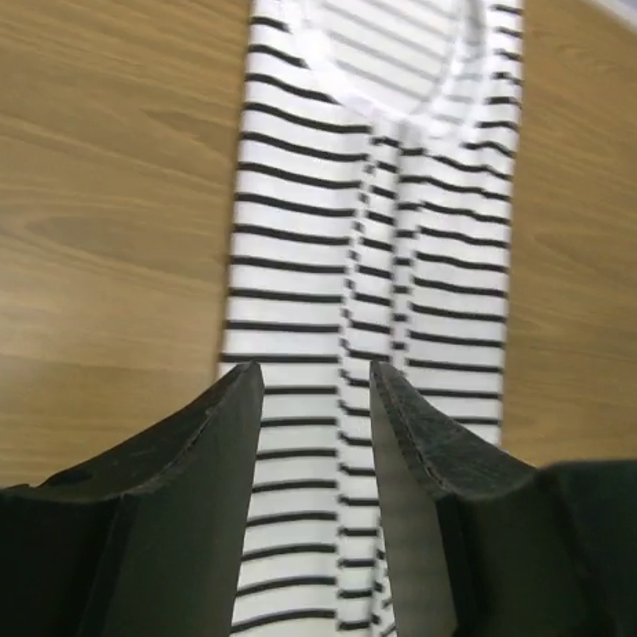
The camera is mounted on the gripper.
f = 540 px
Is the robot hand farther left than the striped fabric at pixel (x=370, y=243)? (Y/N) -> Y.
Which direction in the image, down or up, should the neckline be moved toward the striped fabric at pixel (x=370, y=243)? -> Down.
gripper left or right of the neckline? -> Right.
